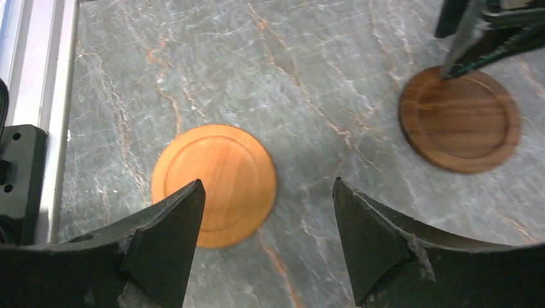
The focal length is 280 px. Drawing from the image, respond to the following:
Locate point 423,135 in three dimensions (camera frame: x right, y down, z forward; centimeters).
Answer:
(11.4, -1.5, 20.7)

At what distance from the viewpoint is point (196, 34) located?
245mm

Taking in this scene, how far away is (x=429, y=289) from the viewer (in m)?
0.061

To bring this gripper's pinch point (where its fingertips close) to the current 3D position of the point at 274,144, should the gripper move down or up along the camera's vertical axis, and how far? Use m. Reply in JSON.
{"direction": "up", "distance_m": 0.025}

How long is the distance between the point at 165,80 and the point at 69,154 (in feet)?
0.312

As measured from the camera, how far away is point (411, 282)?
0.219ft

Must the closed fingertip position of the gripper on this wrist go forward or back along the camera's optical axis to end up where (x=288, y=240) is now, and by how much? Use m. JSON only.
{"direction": "forward", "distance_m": 0.043}

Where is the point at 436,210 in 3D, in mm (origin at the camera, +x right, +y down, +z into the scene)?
(117, 39, 196)

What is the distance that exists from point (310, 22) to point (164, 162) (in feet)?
0.568

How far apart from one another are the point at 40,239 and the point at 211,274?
127 mm

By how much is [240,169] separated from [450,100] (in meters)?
0.171

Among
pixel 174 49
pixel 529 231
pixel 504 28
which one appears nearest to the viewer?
pixel 504 28

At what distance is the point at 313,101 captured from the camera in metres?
0.223

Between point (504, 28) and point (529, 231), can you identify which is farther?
point (529, 231)

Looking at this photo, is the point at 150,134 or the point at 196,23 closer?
the point at 150,134

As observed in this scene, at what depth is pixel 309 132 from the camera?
0.216 m

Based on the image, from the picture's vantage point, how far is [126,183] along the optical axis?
0.683ft

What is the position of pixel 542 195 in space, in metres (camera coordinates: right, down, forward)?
(0.193, 0.029, 0.197)

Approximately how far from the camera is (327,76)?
0.753ft

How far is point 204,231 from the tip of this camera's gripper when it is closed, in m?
0.073

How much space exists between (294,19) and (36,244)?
0.268 metres

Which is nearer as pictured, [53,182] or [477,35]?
[477,35]

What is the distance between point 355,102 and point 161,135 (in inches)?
6.15

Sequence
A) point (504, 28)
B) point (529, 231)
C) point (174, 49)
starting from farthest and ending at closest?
point (174, 49) → point (529, 231) → point (504, 28)

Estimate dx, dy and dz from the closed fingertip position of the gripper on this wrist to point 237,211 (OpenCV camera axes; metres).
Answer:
(-0.022, 0.023, 0.046)

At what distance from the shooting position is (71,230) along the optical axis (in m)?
0.199

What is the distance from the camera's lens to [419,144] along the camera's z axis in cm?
20.5
